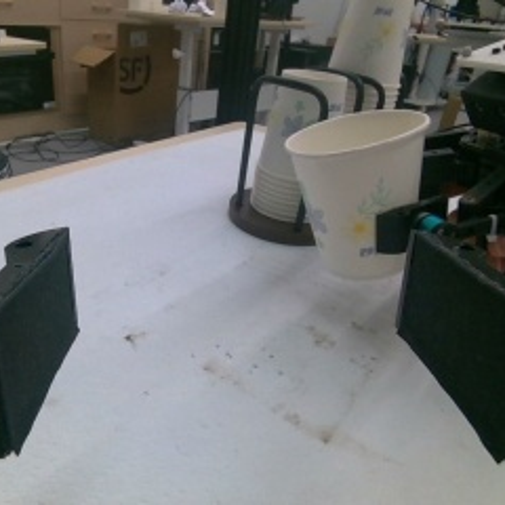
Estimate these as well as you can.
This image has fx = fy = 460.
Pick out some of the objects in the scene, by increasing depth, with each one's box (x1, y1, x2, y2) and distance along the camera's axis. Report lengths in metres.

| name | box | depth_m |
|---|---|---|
| black metal cup holder | [227, 67, 385, 246] | 0.416 |
| brown cardboard box | [74, 23, 179, 143] | 2.695 |

